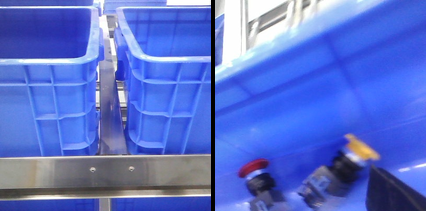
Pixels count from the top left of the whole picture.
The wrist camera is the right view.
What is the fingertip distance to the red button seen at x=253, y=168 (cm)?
roughly 17.8 centimetres
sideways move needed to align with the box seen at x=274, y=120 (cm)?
1.2 centimetres to the left
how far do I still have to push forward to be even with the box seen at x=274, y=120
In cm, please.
roughly 12.8 centimetres
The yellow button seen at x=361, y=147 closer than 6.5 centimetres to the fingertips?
no
